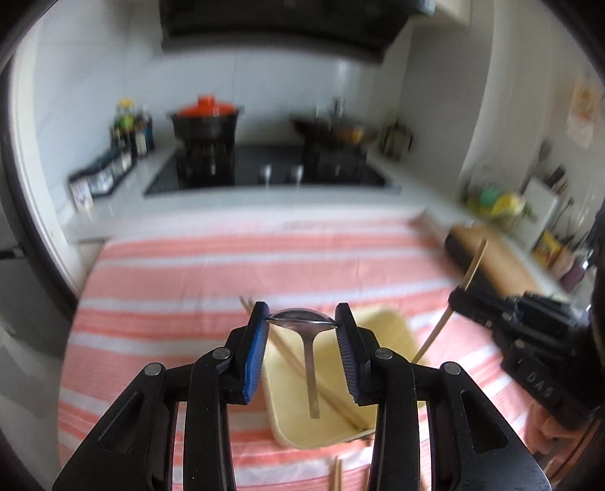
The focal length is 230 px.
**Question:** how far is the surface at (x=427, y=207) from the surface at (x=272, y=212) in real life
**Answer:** About 46.5 cm

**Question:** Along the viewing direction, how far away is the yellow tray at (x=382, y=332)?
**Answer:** About 25.0 cm

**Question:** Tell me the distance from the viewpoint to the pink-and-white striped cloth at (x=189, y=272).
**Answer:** About 39.7 cm

